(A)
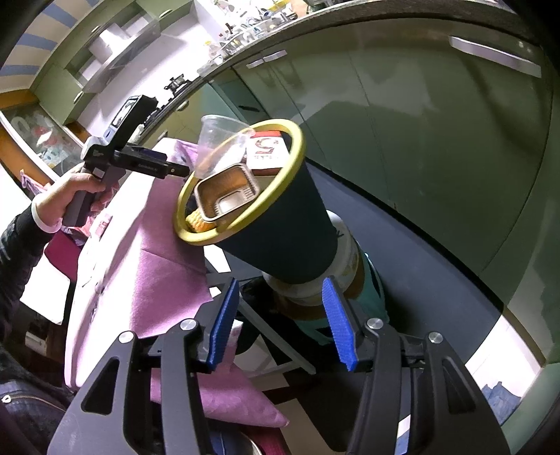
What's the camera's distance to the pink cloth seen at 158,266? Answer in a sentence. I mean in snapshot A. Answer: The distance from the camera to the pink cloth seen at 158,266 is 23.3 cm.
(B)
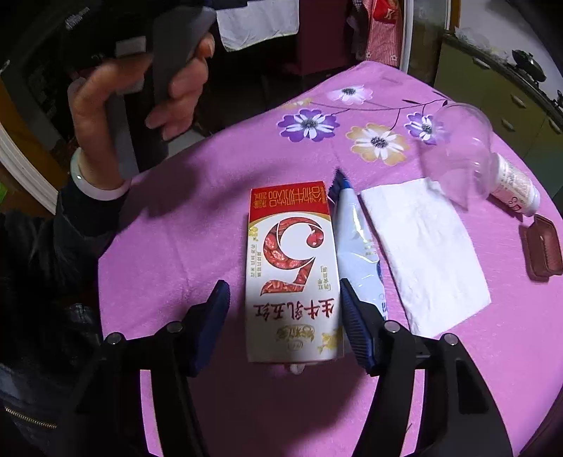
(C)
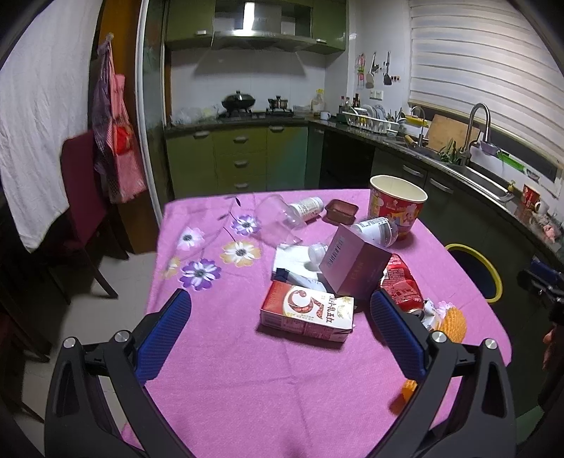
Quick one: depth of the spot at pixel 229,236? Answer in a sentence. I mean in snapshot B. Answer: In camera coordinates, the spot at pixel 229,236 has a depth of 17.6 cm.
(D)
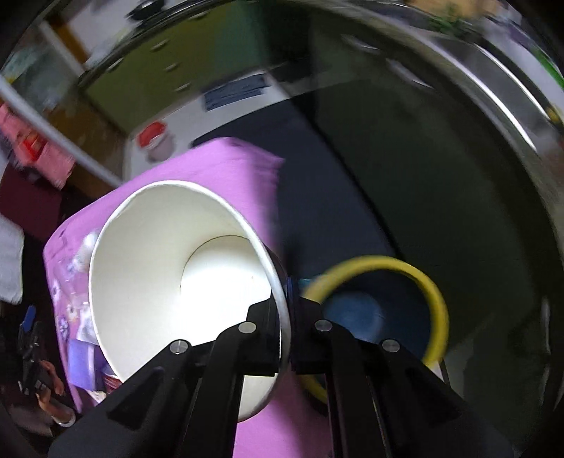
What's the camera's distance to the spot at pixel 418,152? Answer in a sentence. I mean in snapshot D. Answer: Looking through the camera, the spot at pixel 418,152 is about 46.8 cm away.
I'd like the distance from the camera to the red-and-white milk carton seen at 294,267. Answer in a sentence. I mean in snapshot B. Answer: The estimated depth of the red-and-white milk carton seen at 294,267 from the camera is 11.9 cm.
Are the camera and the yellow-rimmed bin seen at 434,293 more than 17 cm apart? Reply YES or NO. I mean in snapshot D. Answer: YES.
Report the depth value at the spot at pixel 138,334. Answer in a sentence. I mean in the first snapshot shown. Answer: From where the picture was taken, the spot at pixel 138,334 is about 16.4 cm away.
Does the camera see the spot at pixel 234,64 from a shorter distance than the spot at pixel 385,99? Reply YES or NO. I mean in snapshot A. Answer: NO.
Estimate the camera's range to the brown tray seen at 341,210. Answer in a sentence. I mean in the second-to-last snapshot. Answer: The picture puts the brown tray seen at 341,210 at a depth of 49.4 cm.
